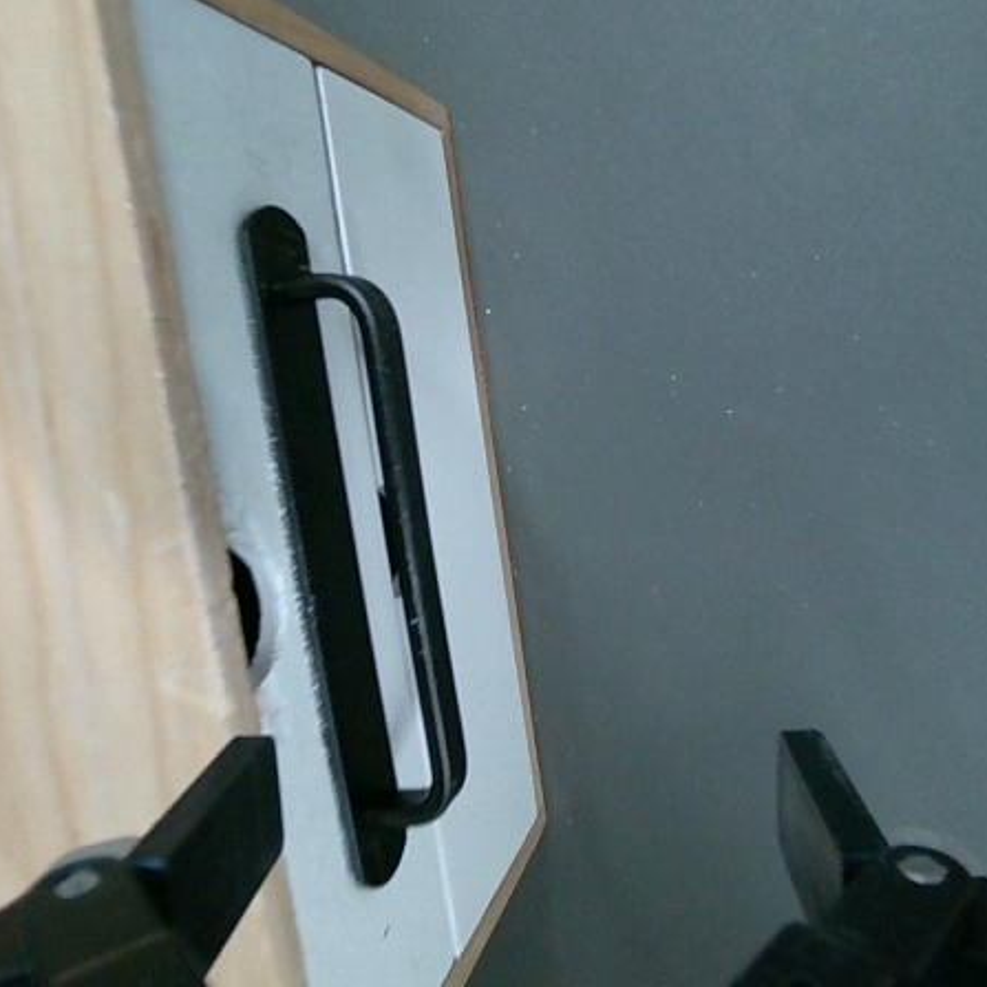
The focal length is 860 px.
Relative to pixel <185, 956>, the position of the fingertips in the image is higher.
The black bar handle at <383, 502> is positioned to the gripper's left.
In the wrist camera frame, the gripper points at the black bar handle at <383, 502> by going up.
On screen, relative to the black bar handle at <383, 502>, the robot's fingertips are lower.
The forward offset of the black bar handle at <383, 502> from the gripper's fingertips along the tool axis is 9.0 cm.
